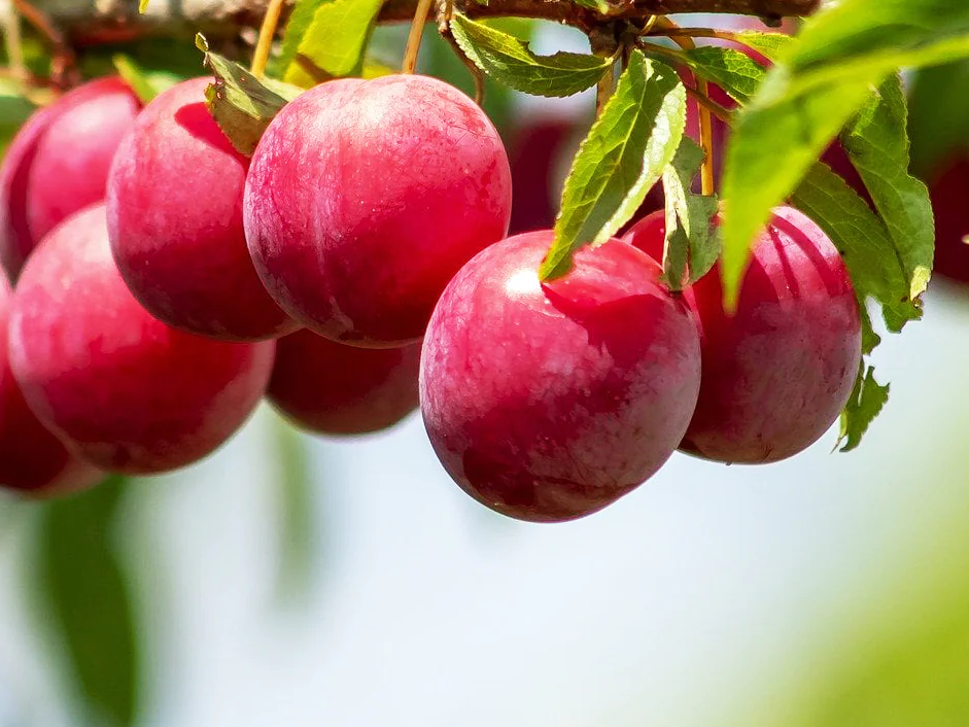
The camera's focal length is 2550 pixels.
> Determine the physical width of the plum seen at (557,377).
36 mm.
